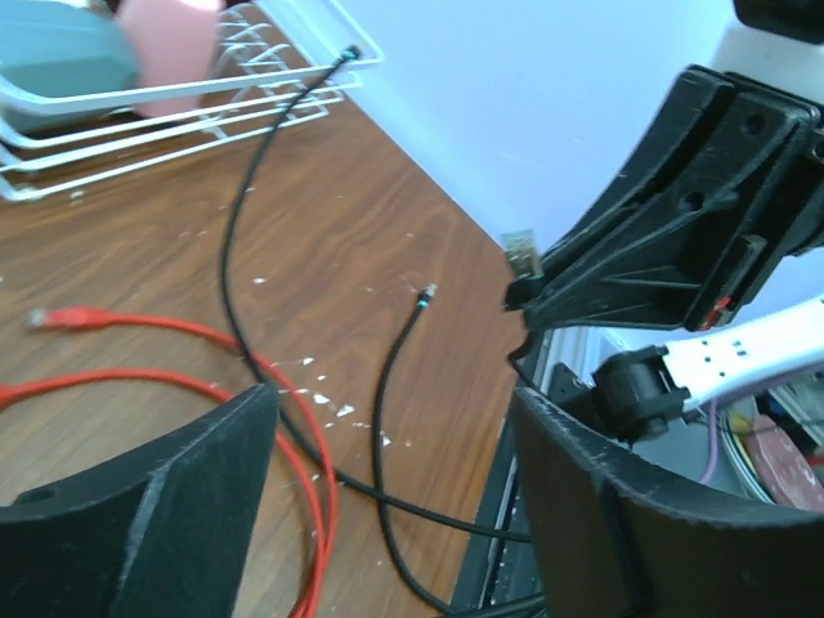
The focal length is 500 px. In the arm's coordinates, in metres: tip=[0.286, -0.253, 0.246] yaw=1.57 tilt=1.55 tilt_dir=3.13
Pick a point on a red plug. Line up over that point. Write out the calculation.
Red plug: at (72, 318)
Spot straight below the gripper: (175, 564)
Offset right in the image ≈ -0.107 m
Offset up in the image ≈ 0.129 m
Image right, in the arm's axes = (cos(yaw), sin(yaw)) = (cos(1.57), sin(1.57)) = (0.001, 1.000)
Image up, in the arm's axes = (-sin(yaw), cos(yaw)) = (-1.000, 0.001)
Move = offset right × image right + offset up × image up = -0.107 × (0.001, 1.000) + 0.129 × (-1.000, 0.001) = (-0.129, -0.107) m
New position = tip + move = (0.286, -0.253) + (-0.129, -0.107) = (0.157, -0.360) m
Distance to move = √((-0.129)² + (-0.107)²) = 0.168 m
Lined up before the move (within 0.02 m)? 0.168 ≥ 0.02, so no
